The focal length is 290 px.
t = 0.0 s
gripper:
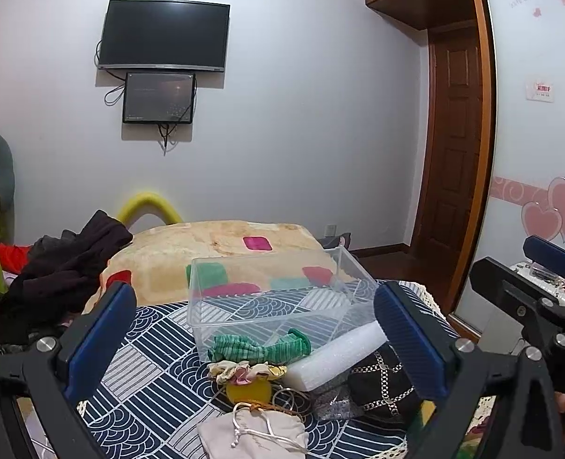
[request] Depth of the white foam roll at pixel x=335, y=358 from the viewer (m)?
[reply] 0.27 meters
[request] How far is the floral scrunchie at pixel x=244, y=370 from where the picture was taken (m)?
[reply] 0.26 meters
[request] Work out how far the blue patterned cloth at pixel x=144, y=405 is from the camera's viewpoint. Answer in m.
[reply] 0.26 meters
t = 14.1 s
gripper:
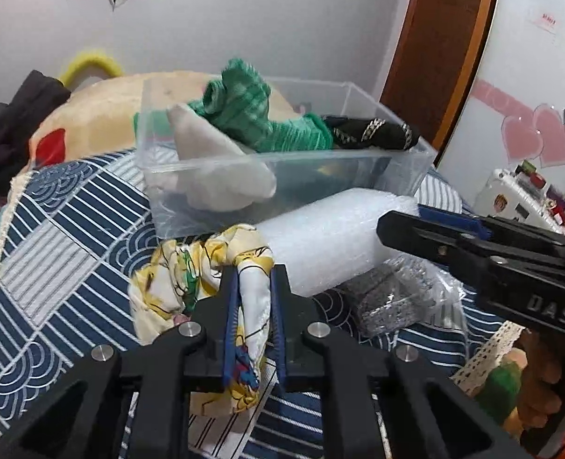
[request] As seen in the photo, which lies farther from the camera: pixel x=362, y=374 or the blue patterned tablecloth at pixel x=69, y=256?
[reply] the blue patterned tablecloth at pixel x=69, y=256
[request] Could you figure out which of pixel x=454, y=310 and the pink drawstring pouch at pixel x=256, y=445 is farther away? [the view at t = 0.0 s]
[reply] pixel x=454, y=310
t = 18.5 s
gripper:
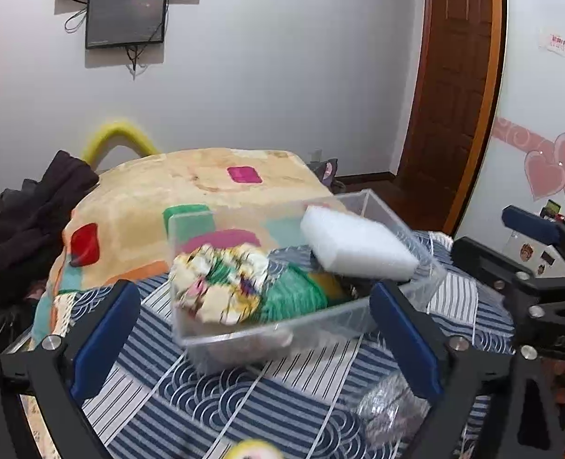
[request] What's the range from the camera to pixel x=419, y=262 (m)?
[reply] 0.29 meters
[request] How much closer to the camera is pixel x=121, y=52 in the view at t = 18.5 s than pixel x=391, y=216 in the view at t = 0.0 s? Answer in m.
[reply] 1.33 meters
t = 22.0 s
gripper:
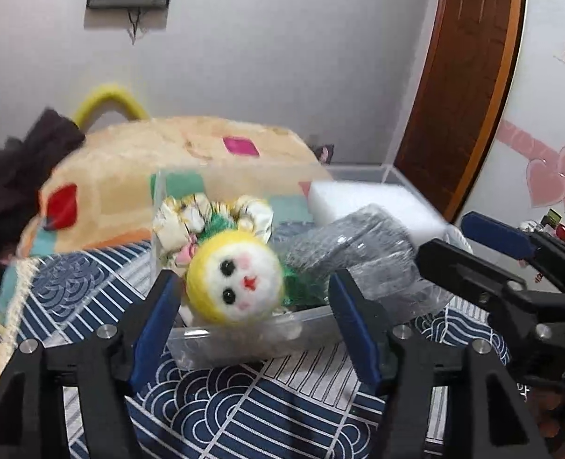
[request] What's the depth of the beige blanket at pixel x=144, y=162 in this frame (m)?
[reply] 0.50 meters
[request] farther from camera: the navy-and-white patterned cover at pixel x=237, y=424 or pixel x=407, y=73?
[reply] pixel x=407, y=73
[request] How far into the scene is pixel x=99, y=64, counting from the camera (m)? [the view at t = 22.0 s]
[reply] 0.99 meters
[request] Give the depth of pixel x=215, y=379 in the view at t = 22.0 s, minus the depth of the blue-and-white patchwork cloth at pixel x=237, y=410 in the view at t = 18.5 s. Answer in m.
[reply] -0.03 meters
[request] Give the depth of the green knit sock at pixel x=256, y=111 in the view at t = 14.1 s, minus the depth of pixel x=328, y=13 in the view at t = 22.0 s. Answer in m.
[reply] -1.17 meters
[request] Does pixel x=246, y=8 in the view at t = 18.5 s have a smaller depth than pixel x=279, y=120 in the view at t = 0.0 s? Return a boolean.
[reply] true
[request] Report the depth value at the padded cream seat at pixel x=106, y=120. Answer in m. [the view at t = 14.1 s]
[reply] 0.45 meters
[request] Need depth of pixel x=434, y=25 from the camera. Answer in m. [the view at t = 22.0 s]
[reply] 1.58 meters
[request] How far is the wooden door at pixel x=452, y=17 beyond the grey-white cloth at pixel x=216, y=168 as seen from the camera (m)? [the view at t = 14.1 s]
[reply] 1.17 meters
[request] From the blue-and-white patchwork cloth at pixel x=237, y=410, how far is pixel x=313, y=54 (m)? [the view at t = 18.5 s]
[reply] 1.81 meters
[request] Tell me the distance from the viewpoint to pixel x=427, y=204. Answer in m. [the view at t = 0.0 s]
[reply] 2.22 meters
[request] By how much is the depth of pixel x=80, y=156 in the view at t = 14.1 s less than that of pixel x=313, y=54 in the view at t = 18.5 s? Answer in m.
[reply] 1.10 meters
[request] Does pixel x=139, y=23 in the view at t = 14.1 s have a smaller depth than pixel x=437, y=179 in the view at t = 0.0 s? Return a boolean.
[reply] true
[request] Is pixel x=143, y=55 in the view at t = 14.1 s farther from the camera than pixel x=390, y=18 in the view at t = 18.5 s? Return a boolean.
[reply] false
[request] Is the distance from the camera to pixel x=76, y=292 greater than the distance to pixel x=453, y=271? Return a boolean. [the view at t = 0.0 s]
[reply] false
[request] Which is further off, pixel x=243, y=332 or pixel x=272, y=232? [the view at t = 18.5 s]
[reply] pixel x=272, y=232
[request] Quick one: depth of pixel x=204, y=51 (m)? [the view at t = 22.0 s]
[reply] 1.21 meters
